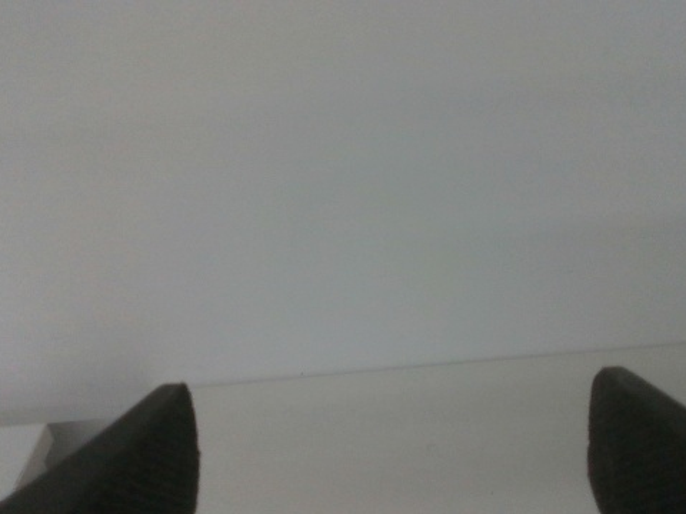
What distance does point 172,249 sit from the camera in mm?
654

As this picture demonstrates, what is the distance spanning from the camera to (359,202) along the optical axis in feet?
2.071

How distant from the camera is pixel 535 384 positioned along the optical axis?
0.685 m

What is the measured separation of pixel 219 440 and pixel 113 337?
158 millimetres

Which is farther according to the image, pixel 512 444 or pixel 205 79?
pixel 512 444

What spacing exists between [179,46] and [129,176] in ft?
0.432

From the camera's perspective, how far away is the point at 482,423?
2.118 ft

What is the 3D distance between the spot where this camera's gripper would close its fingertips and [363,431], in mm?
557

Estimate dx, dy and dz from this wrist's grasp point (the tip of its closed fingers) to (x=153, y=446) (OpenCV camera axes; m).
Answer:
(-0.040, -0.001, -0.020)

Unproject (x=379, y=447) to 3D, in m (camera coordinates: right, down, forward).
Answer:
(0.036, 0.187, 0.633)

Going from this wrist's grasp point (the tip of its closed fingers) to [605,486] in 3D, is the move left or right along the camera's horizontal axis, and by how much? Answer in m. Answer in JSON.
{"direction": "right", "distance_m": 0.034}

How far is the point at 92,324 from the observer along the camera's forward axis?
694mm

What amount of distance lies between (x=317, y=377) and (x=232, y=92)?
32.9 centimetres

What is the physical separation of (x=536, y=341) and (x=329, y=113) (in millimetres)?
345

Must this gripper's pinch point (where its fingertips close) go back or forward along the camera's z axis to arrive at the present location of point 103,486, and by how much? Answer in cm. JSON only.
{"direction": "back", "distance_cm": 3.4}

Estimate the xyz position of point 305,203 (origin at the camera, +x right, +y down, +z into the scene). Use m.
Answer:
(-0.037, -0.052, 0.632)

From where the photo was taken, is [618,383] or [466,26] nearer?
[618,383]

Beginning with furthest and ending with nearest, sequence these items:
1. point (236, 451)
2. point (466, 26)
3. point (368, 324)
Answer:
point (368, 324) > point (236, 451) > point (466, 26)

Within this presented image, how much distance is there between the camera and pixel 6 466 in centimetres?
65.8

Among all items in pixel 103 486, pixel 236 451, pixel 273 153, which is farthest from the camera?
pixel 236 451

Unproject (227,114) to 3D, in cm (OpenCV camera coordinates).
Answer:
(-10.3, -12.8, 59.2)

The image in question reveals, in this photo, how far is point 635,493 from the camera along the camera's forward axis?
9.8 cm

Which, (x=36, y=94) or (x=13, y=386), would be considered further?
(x=13, y=386)

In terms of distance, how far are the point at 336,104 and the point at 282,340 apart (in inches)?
10.48

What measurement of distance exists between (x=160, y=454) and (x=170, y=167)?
54.2 centimetres

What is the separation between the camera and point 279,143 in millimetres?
604

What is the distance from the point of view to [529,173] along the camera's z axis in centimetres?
61.8
